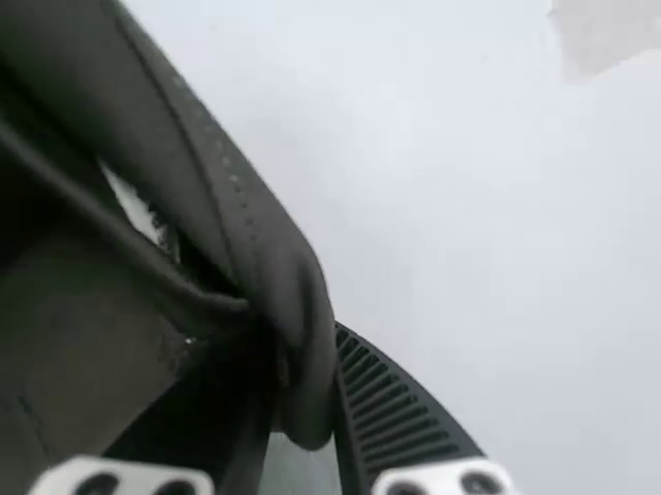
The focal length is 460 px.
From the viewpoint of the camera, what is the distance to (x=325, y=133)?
1.221ft

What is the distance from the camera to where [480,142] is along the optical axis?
0.375 m

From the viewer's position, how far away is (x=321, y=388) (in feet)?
0.356

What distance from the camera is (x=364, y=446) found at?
0.083m

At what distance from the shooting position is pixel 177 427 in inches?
3.21

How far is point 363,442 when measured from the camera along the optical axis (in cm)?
8.4
